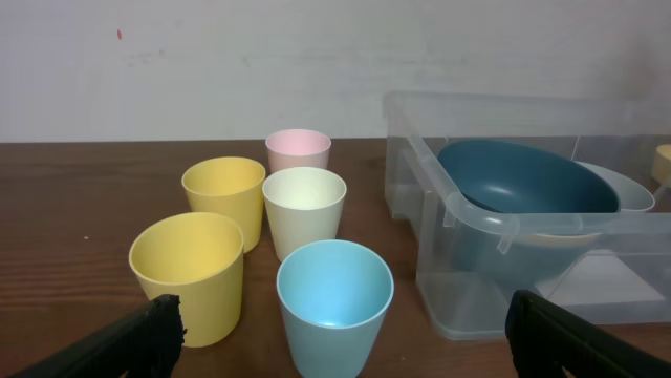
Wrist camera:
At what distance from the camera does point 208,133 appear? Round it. 23 in
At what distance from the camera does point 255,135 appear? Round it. 23 in
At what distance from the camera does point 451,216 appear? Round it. 9 in
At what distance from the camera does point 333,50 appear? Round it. 21 in
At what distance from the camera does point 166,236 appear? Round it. 10 in
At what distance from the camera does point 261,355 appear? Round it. 10 in
